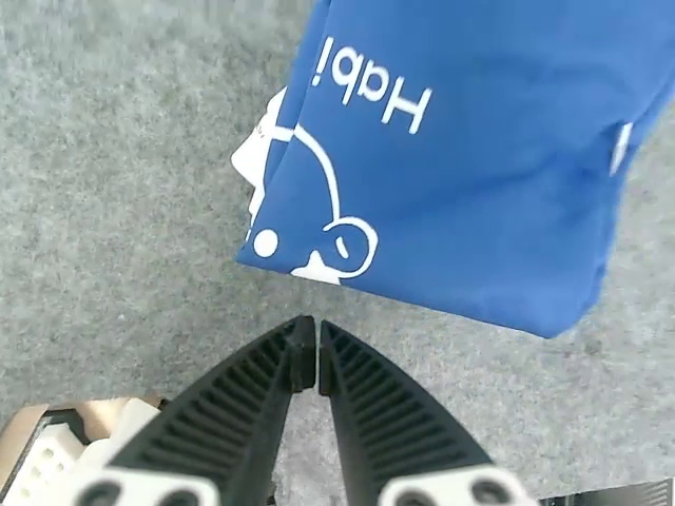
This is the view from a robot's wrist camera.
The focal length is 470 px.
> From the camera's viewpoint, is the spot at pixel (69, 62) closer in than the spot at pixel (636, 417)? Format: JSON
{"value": true}
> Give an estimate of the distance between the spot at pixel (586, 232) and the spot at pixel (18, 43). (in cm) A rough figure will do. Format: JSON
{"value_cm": 26}
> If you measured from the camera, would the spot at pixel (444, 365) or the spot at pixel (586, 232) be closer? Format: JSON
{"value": "spot at pixel (586, 232)"}
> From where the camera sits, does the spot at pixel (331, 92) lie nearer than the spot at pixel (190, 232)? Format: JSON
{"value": true}
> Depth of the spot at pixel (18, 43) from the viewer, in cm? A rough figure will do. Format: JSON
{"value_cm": 21}
